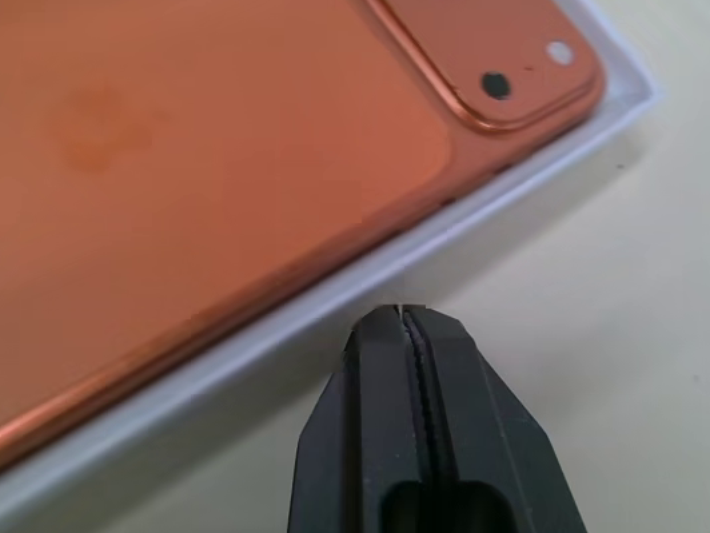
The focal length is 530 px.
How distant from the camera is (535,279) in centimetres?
11.5

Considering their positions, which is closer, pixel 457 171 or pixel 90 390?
pixel 90 390

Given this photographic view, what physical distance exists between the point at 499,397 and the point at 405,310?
0.021 m

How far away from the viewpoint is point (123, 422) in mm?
75

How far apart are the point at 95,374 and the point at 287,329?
2.9 cm

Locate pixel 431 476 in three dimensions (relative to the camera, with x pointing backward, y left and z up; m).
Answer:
(-0.060, -0.009, -0.024)

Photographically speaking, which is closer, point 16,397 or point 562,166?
point 16,397

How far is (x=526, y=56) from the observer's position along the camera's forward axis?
111 mm

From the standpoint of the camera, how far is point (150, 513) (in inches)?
3.27

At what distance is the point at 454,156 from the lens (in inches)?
4.03

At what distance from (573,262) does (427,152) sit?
0.044m

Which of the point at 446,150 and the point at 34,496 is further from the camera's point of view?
the point at 446,150

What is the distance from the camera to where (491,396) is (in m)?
0.067

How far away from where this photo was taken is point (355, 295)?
0.311ft

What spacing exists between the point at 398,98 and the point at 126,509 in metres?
0.088

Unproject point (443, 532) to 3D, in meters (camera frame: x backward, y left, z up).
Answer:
(-0.060, -0.010, -0.031)

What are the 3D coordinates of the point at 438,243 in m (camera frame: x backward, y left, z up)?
(-0.097, -0.015, 0.004)

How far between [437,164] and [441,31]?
3.1 cm

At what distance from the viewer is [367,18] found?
110 mm

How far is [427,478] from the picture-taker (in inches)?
2.31

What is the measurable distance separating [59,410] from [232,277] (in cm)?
3.1
